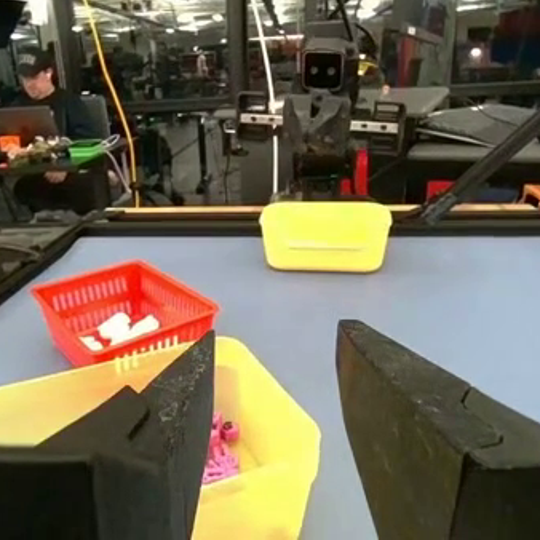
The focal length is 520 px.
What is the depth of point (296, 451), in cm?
27.6
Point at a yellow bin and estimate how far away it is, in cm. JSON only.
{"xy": [299, 230], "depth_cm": 67.9}
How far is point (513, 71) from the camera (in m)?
3.245
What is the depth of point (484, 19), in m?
3.181
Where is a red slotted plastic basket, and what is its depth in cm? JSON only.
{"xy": [128, 286], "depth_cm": 52.6}
